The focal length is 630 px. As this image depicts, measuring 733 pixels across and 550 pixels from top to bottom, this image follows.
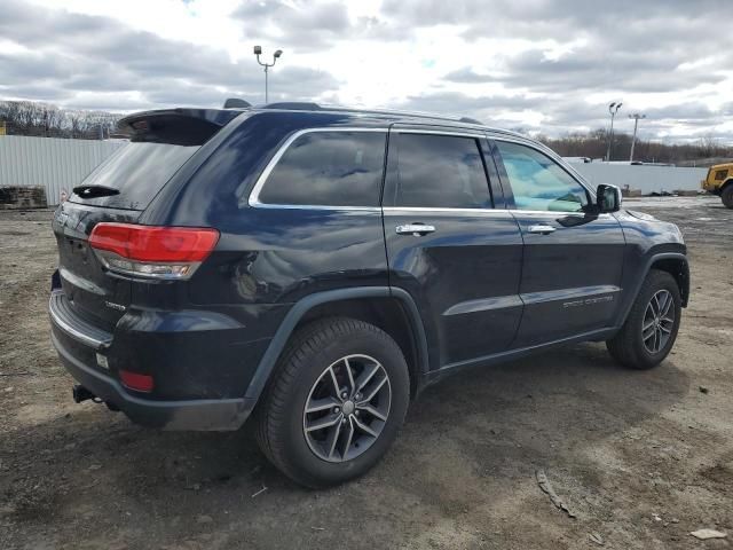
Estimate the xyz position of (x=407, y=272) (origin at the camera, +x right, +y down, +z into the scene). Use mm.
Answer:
(207, -15, 3188)

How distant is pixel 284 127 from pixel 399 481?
1.86 m

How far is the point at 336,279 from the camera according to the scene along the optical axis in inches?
115

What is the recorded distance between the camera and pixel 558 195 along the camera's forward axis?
14.0 feet

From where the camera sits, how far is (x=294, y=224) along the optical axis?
2.83 meters

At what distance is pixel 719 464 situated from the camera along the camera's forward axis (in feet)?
11.5

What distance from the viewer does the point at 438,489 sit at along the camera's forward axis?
10.3ft

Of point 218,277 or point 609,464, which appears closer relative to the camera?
point 218,277

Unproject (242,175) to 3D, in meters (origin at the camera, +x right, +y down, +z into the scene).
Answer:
(-0.55, -0.44, 2.78)

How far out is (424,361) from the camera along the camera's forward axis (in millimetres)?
3406

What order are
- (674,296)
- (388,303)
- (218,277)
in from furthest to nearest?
(674,296)
(388,303)
(218,277)

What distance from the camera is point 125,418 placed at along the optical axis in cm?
385

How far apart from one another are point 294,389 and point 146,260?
34.1 inches

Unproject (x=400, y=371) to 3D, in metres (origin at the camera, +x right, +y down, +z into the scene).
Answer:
(0.17, 0.50, 3.24)

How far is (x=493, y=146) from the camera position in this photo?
153 inches

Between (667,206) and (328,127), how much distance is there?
27.0 metres

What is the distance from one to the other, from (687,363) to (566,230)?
2072 mm

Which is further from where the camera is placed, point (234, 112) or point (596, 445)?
point (596, 445)

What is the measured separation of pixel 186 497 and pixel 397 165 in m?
1.98

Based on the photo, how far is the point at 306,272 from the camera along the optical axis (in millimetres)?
2818

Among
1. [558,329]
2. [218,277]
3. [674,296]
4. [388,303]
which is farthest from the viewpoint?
[674,296]

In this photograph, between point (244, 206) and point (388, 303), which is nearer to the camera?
point (244, 206)

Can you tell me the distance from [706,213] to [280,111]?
23.5 meters
